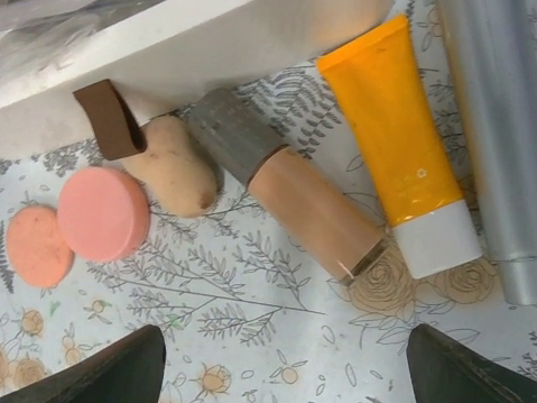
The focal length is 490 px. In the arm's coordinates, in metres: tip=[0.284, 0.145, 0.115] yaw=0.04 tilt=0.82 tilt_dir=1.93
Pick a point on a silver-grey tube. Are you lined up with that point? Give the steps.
Silver-grey tube: pixel (487, 29)
Where the gripper would land, going straight down: (356, 286)
Gap right in the image ≈ 0.058 m
Gap up in the image ≈ 0.110 m
Image right, in the arm's axes = (cos(yaw), sin(yaw)) = (cos(0.04), sin(0.04)) = (0.999, 0.040)
Image up, in the arm's axes = (-sin(yaw), cos(yaw)) = (-0.040, 0.999)
Move = gap right × image right + gap up × image up = 0.058 × (0.999, 0.040) + 0.110 × (-0.040, 0.999) = (0.054, 0.112) m
New position = tip + move = (0.284, 0.145) + (0.054, 0.112) = (0.338, 0.257) m
Distance to move = √(0.054² + 0.112²) = 0.124 m
Lined up (within 0.02 m)? 0.124 ≥ 0.02, so no
